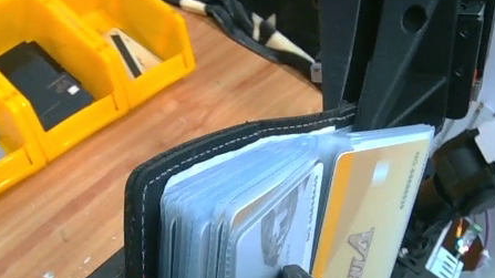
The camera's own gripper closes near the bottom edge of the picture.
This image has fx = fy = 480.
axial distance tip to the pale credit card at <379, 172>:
4.3 cm
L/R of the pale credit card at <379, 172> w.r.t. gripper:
right
